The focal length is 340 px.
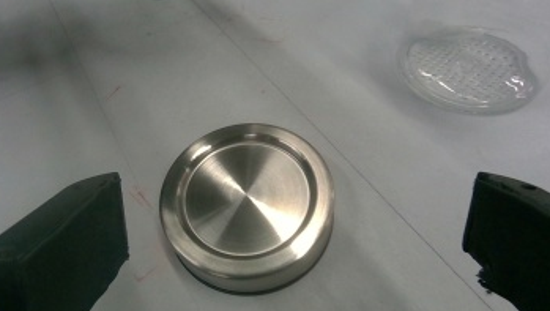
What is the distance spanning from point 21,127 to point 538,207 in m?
0.236

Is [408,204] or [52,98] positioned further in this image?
[52,98]

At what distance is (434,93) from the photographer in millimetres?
190

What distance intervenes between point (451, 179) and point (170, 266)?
0.131 metres

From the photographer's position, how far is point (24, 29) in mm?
248

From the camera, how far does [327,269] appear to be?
0.139 m

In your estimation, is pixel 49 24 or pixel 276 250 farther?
pixel 49 24

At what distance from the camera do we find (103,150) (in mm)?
179

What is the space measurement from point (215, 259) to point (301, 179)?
1.85 inches

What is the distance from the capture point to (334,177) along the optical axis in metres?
0.163

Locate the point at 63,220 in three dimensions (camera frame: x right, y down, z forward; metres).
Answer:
(-0.040, 0.012, 0.063)

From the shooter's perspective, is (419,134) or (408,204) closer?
(408,204)

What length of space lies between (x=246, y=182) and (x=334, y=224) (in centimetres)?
4.3

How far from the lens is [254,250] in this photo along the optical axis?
127 mm

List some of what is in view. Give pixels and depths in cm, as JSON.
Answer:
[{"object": "lid", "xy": [246, 206], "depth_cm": 13.7}]

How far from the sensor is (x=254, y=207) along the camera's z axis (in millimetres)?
137

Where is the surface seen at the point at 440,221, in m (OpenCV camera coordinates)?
(0.070, 0.028, 0.148)

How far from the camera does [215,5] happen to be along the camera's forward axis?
25.0cm
